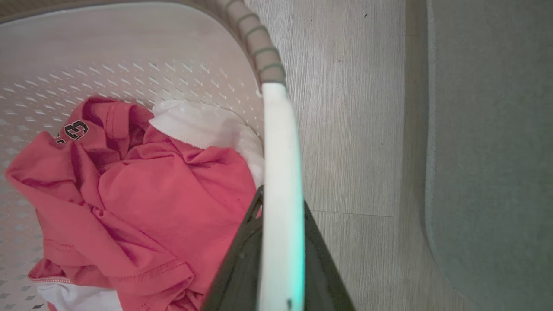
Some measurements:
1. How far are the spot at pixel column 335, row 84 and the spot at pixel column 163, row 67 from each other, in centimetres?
27.4 cm
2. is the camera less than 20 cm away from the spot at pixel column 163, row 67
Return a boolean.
true
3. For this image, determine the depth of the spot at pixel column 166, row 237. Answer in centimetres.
14.9 cm
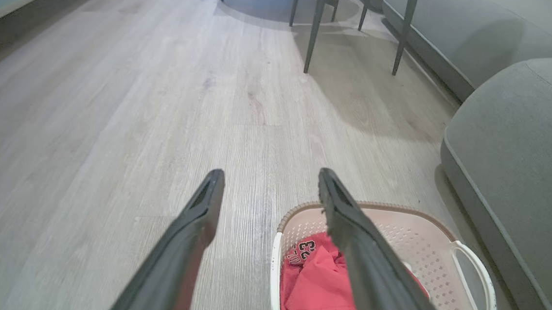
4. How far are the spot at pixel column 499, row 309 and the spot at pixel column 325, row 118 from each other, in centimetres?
60.1 cm
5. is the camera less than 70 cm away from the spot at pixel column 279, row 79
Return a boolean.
false
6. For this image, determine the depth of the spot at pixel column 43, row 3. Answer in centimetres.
124.8 cm
